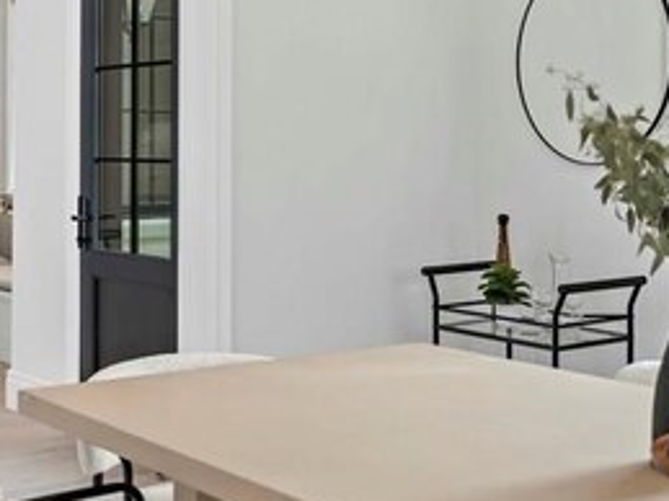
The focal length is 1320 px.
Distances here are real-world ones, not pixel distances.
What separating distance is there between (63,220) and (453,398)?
12.4ft

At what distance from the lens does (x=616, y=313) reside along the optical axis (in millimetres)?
4586

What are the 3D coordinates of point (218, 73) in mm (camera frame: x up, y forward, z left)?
(611, 4562, 399)

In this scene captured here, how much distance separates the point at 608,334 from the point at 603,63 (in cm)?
97

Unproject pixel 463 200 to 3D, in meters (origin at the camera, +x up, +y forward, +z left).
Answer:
(0.20, 5.25, -0.52)

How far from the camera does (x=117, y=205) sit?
17.8 feet

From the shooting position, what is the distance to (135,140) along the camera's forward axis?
5297 mm

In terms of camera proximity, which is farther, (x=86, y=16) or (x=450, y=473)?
(x=86, y=16)

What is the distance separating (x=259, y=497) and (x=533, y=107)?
3346 millimetres

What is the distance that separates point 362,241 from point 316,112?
527 mm

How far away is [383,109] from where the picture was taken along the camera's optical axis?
4.99 metres

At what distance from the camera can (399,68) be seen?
5.02m

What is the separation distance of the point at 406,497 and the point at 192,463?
39cm

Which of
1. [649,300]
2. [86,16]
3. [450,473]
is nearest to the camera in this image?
[450,473]

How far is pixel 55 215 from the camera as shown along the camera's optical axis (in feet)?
19.7

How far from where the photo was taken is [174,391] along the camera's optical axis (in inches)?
101

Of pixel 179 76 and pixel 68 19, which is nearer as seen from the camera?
pixel 179 76

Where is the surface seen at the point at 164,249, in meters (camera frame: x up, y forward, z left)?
(0.01, 5.12, 0.65)

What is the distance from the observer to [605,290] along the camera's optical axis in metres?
4.55

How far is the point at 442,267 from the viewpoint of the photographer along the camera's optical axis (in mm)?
4994

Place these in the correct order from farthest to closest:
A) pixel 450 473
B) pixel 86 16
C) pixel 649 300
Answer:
pixel 86 16, pixel 649 300, pixel 450 473

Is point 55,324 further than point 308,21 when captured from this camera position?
Yes

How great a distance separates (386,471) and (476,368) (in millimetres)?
897
